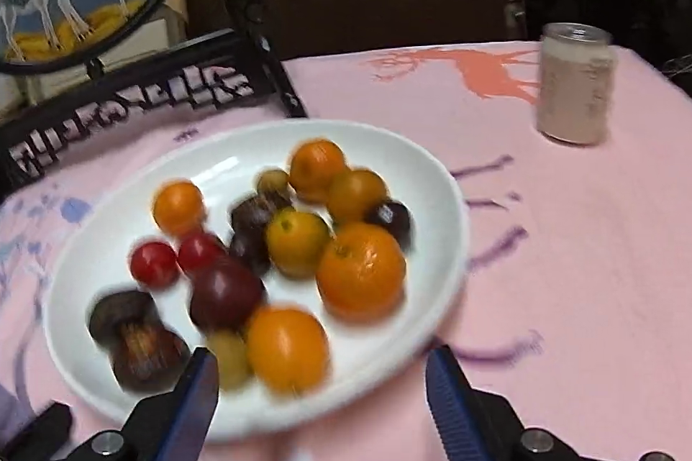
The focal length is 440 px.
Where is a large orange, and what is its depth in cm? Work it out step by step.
Position in the image: (360, 269)
Edges: (357, 325), (365, 223)
Span in the image = √((365 - 357)² + (325 - 223)²) = 102 px
Physical span ≈ 4.8 cm
Distance from the camera = focal length · physical span / span in the image = 440 · 4.8 / 102 = 20.7 cm
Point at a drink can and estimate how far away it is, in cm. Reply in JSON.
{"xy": [576, 84], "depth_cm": 28.0}
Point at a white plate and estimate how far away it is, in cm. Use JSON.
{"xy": [79, 350], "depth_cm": 21.4}
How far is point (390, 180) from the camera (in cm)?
28.9
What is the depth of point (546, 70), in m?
0.296
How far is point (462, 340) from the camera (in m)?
0.208
